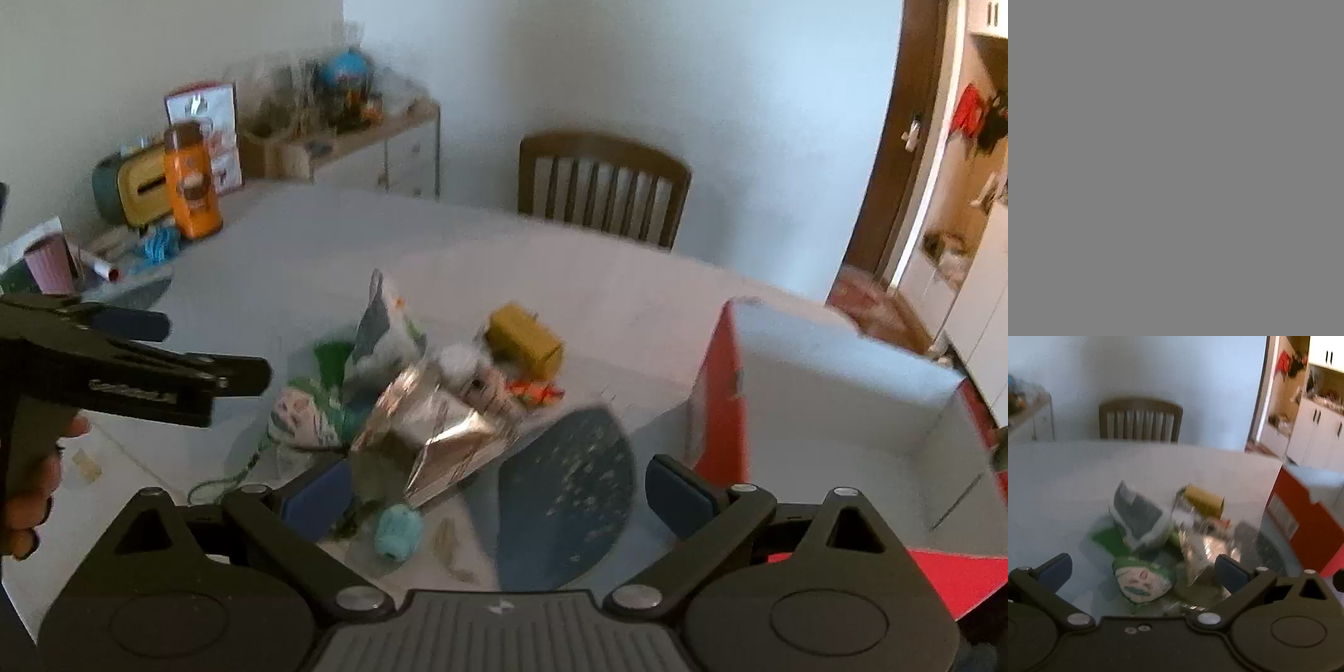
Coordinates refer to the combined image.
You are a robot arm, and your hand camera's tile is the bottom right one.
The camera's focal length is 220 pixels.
The spot at column 1033, row 542 has a depth from the camera of 0.257 m.
The green-and-white packet at column 1144, row 579 has a depth from the camera of 0.228 m.
The torn grey-and-white pouch at column 1139, row 520 has a depth from the camera of 0.244 m.
The spot at column 1292, row 489 has a depth from the camera of 0.330 m.
The yellow block at column 1205, row 498 has a depth from the camera of 0.324 m.
The spot at column 1289, row 572 has a depth from the camera of 0.301 m.
The distance from the camera to the spot at column 1157, row 478 is 0.452 m.
The front-to-back separation from the spot at column 1047, row 520 back to the spot at column 1247, row 518 is 0.104 m.
